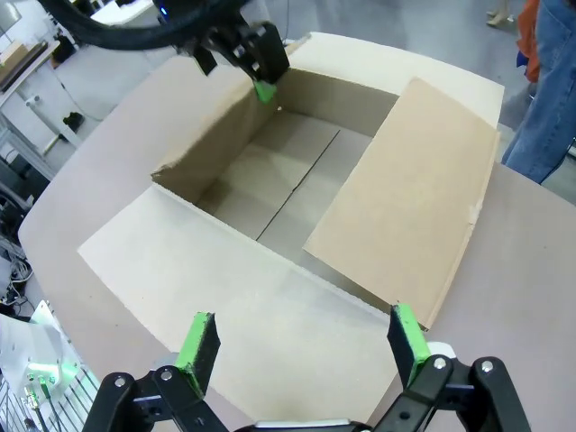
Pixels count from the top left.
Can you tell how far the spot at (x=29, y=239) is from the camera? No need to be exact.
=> approximately 55 centimetres
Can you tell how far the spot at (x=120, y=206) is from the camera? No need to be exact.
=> approximately 52 centimetres
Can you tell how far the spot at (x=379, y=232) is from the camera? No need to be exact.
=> approximately 26 centimetres
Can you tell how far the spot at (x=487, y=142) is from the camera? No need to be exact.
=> approximately 30 centimetres
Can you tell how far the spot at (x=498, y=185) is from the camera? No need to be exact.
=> approximately 39 centimetres
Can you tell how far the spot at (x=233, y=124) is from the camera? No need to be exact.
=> approximately 47 centimetres
